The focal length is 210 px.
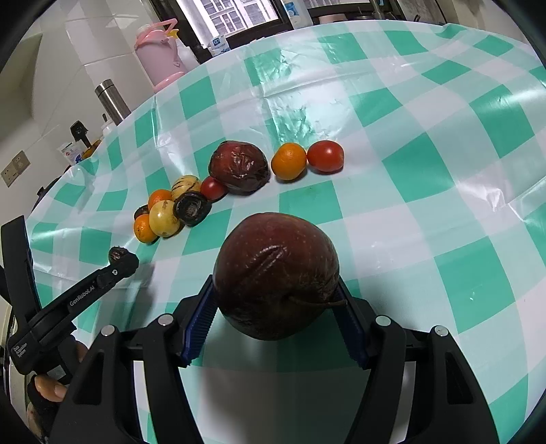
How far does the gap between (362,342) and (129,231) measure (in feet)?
1.12

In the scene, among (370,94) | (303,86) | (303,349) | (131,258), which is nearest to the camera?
(303,349)

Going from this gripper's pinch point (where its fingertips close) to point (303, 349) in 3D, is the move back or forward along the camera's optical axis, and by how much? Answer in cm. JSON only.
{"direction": "back", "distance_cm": 1.9}

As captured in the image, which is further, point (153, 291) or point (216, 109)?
point (216, 109)

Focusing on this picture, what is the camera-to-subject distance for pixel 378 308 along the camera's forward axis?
0.359ft

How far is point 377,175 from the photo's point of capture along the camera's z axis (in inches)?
7.15

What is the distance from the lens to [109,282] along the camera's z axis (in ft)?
0.44

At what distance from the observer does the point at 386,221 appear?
147mm

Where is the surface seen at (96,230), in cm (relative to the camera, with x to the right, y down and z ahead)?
(-28.0, 0.7, 24.1)

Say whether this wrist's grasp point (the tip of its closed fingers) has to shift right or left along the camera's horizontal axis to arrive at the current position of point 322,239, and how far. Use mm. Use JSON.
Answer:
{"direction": "right", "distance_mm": 21}

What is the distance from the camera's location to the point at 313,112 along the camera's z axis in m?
0.23

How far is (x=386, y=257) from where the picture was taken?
12.9cm

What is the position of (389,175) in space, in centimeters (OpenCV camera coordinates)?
(10.9, -4.9, 17.4)

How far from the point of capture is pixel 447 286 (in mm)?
95

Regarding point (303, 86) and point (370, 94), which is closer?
point (370, 94)

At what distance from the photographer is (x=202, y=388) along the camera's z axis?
0.355 ft

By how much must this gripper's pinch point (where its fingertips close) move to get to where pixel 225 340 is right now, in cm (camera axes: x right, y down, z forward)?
(-3.6, 4.5, 0.2)

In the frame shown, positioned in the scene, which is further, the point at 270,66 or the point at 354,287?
the point at 270,66

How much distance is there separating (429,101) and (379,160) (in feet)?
0.30

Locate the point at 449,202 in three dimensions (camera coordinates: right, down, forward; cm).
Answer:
(14.6, -2.0, 12.8)

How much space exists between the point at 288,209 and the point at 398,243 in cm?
10.5

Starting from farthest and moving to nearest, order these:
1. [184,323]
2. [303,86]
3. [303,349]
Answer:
[303,86], [303,349], [184,323]

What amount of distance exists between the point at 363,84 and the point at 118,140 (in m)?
0.43

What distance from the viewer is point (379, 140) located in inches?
7.09

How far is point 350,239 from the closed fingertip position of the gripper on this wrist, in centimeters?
6.6

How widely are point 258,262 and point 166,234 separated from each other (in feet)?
0.67

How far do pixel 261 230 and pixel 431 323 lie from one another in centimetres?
11.2
